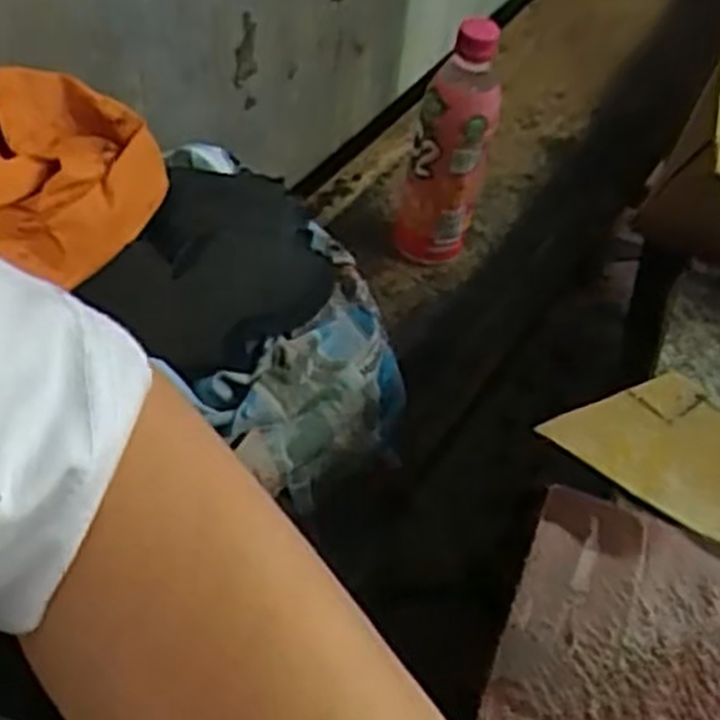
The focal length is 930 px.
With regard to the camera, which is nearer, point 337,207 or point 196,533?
point 196,533

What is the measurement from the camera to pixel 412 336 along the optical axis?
79.7 centimetres

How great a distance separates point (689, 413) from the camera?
1.220ft

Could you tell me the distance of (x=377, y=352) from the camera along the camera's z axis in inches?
23.46

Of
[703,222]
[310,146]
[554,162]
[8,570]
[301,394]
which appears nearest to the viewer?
[8,570]

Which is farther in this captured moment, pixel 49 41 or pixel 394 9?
pixel 394 9

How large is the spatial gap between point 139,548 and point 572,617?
139mm

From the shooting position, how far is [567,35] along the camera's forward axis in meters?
1.100

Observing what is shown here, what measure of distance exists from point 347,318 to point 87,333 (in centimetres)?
38.0

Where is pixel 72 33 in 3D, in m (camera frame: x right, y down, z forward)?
(-0.217, -0.247, 0.709)

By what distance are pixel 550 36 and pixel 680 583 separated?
0.915 m

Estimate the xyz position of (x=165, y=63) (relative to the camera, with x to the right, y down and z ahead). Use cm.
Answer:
(-16.5, -25.0, 79.6)

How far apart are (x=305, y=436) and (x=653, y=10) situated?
0.817 meters

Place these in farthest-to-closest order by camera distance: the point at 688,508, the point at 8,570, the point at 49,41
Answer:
1. the point at 49,41
2. the point at 688,508
3. the point at 8,570

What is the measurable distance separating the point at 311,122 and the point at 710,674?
0.843m

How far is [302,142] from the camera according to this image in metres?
1.034

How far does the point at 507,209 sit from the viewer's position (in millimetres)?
893

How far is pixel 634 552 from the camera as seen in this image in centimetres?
30.2

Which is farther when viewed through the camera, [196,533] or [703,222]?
[703,222]

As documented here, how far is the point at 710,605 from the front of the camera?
29.3 centimetres

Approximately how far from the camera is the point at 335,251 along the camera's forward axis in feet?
2.070

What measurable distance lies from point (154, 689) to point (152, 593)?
0.073 ft

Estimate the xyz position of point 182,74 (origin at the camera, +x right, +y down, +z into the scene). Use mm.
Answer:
(-155, -248, 821)
